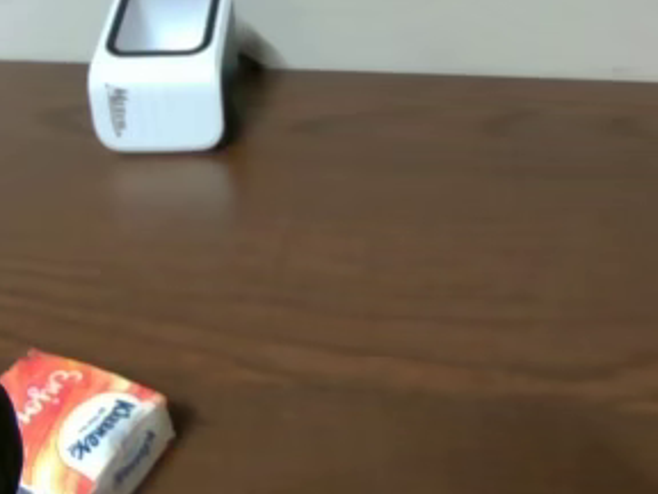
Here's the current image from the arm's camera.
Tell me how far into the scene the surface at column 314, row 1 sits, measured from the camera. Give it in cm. That's 58.0 centimeters.
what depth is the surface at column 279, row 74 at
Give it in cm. Close to 61.2 centimeters.
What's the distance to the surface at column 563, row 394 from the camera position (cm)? I'd say 31.9 centimeters.
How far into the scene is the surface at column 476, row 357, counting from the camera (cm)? Roughly 34.0 centimeters from the viewpoint.
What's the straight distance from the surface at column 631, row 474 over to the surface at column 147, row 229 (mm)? Somewhere around 289 millimeters.
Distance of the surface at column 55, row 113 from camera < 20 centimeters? No.
